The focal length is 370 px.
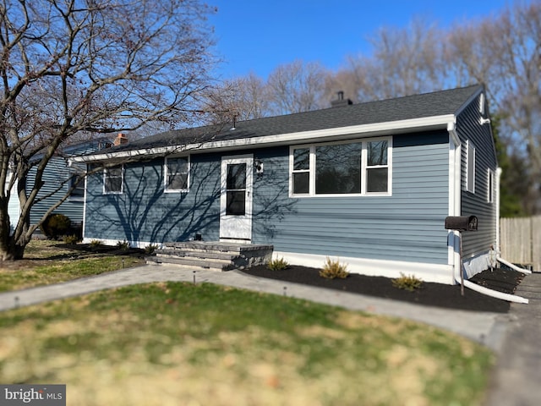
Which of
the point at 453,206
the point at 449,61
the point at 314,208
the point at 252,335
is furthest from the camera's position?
the point at 449,61

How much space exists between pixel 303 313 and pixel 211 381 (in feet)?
6.59

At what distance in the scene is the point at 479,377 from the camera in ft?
10.3

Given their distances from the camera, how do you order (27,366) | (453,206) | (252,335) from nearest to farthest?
(27,366) → (252,335) → (453,206)

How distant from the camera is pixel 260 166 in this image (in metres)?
9.62

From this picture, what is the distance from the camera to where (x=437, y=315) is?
5031 millimetres

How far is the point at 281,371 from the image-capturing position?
3244mm

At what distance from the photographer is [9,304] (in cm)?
512

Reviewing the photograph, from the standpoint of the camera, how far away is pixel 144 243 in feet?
38.2

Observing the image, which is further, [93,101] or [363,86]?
[363,86]

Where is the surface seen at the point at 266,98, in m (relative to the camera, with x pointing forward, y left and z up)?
(24.66, 0.26, 7.05)

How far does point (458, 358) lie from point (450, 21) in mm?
27718

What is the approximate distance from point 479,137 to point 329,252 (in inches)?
218

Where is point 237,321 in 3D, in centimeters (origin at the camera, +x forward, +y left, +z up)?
(452, 41, -147)

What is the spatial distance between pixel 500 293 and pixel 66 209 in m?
17.7

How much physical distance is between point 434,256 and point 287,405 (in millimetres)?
5531

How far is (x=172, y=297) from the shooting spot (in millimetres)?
5660

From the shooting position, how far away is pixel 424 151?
296 inches

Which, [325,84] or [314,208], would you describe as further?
[325,84]

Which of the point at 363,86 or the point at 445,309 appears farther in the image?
the point at 363,86

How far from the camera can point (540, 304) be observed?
6.54 meters

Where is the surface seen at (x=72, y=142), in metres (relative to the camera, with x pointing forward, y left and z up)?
(13.52, 7.34, 2.24)

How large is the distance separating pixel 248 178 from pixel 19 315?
6.17 m
